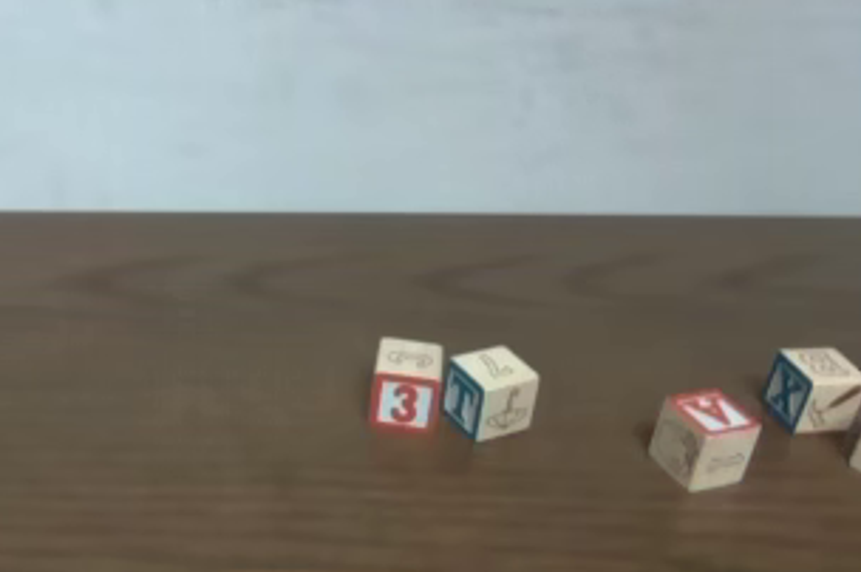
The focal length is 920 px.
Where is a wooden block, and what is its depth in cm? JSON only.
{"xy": [494, 383], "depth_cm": 40.1}
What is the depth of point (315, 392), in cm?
43.9
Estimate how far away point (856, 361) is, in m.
0.500
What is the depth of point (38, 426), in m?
0.403
